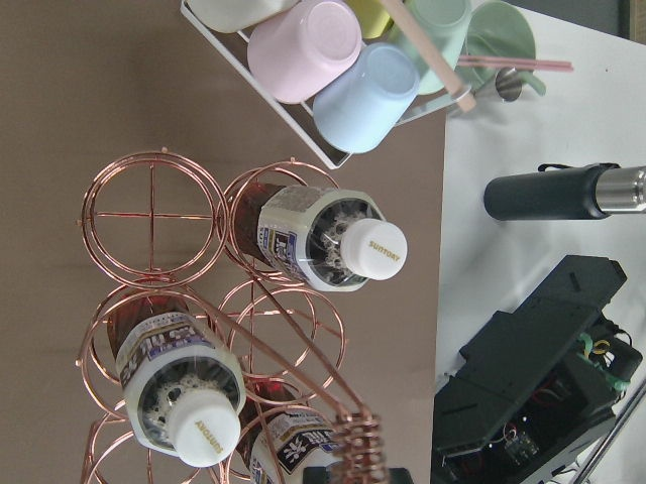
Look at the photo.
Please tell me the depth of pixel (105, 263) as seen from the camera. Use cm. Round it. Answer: About 45 centimeters.
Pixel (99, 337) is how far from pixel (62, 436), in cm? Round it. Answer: About 10 centimeters.
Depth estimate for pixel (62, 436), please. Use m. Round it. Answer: About 0.44 meters.
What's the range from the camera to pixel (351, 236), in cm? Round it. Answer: About 26 centimeters.
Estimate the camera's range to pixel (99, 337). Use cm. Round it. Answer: About 45 centimeters.
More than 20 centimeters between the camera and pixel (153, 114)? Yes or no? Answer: Yes.
